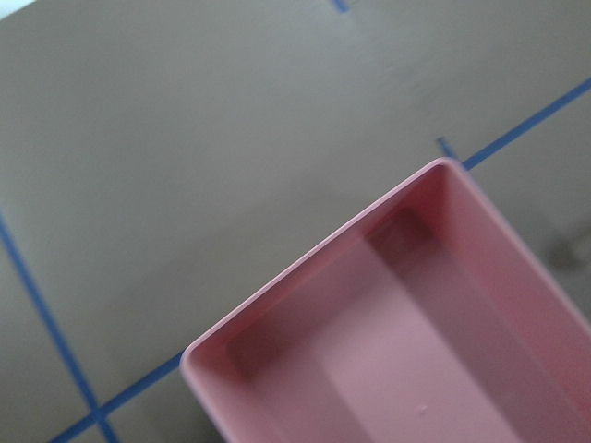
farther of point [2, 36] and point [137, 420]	point [2, 36]
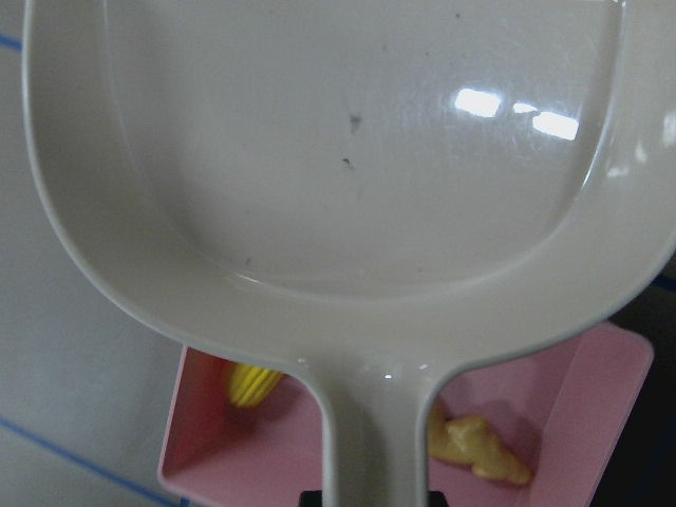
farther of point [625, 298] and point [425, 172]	point [425, 172]
